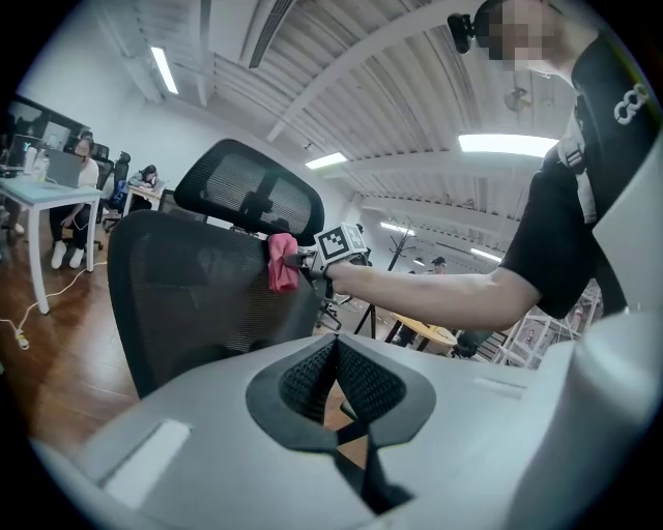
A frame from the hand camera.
**how far between the cloth at pixel (x=281, y=260) and the spot at (x=301, y=301)
Measure in centimeters. Answer in a sentence.**
The distance is about 13.3 cm.

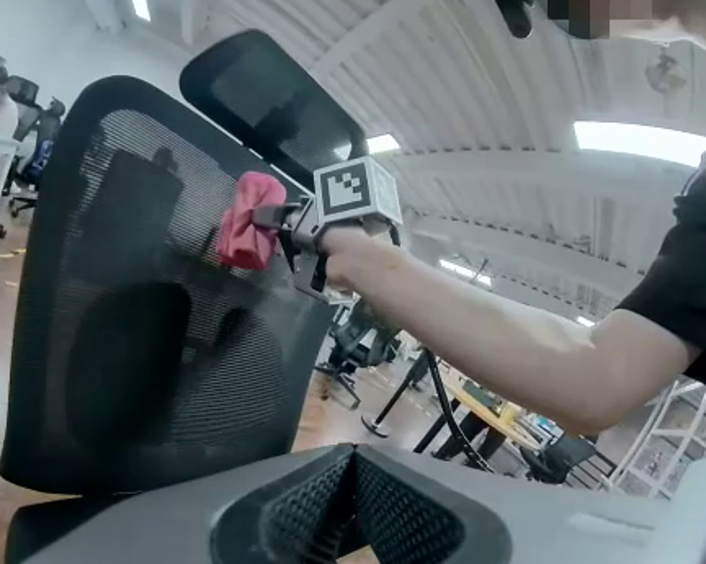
**how far between the pink cloth at pixel (x=254, y=218) and the spot at (x=448, y=175)
Measure in centimeters. Answer in a sentence.**
The distance is about 296.6 cm.

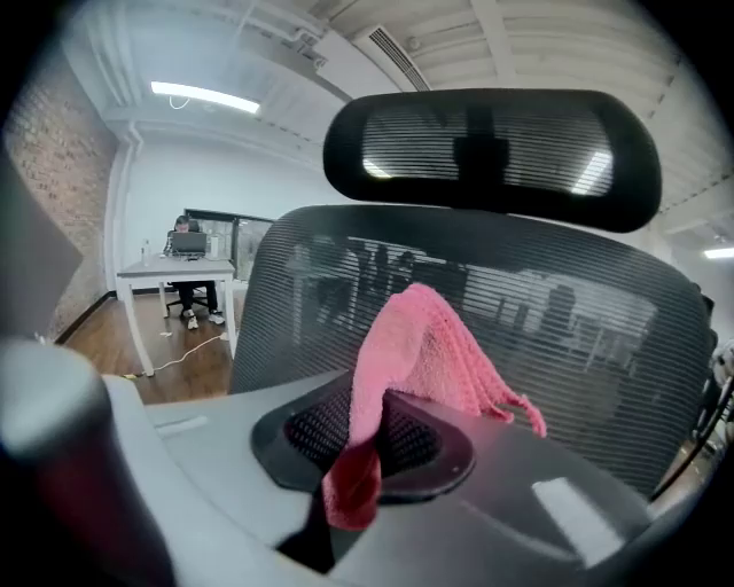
**how far between the spot at (x=383, y=391) and the spot at (x=350, y=353)
Measure in centimeters. Answer in a sentence.**
The distance is about 5.6 cm.

